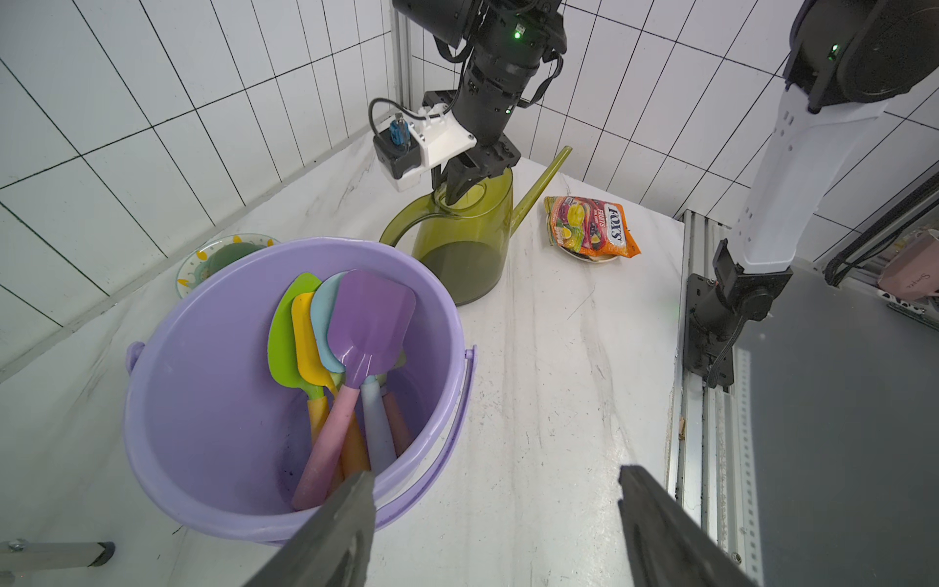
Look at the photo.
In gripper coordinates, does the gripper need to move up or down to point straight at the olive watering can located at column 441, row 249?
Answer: Down.
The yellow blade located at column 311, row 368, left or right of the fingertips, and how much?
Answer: Left: 15.6 centimetres.
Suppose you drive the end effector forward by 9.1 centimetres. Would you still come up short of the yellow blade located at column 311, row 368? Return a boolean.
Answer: True
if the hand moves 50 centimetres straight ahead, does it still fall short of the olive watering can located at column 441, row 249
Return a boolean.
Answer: False
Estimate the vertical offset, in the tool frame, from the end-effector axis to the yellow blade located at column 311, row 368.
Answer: Down: 9.9 centimetres.
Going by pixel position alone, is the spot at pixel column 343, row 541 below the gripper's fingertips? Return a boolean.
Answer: True.
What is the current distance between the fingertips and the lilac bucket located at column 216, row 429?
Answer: 24.6 centimetres.
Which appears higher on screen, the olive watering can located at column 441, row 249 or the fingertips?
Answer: The olive watering can located at column 441, row 249.
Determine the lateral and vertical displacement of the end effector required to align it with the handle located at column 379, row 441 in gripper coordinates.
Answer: Left: 9.5 centimetres, down: 15.4 centimetres.
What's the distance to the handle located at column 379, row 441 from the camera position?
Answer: 29.4 centimetres.
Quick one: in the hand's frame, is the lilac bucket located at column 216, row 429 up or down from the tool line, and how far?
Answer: Down: 10.1 centimetres.
